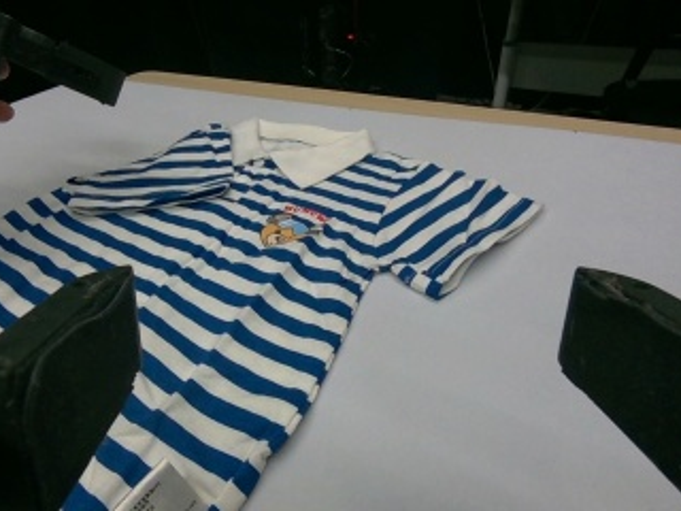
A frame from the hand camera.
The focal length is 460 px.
**Question:** What is the depth value of point (482,113) in cm?
**Answer:** 49.5 cm

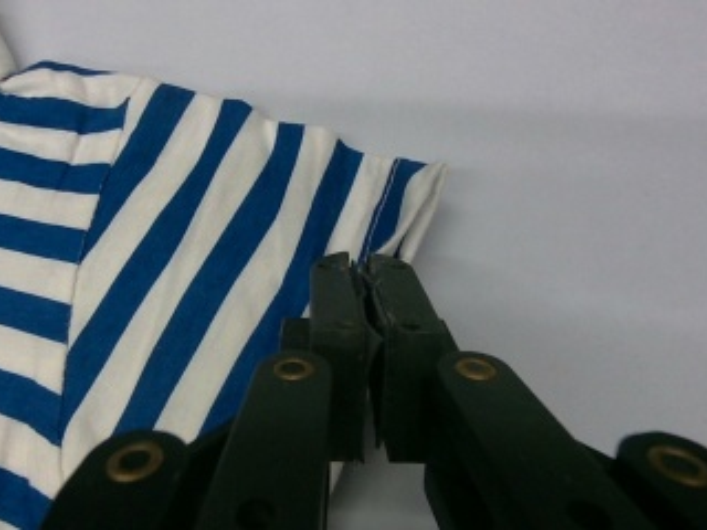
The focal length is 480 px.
**Question:** What is the depth value of point (151,23) in cm?
**Answer:** 14.0 cm

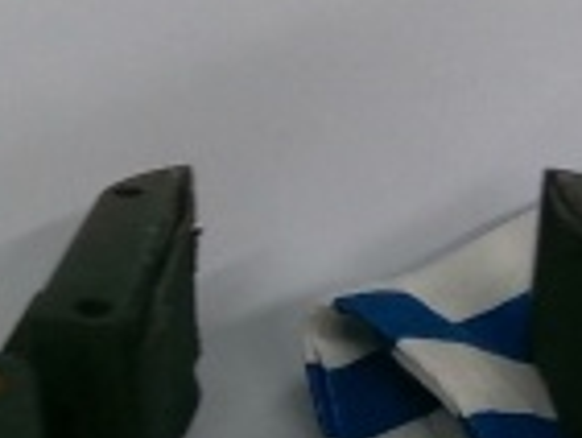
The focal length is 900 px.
**Question:** What is the depth value of point (142,233) in cm?
**Answer:** 8.6 cm

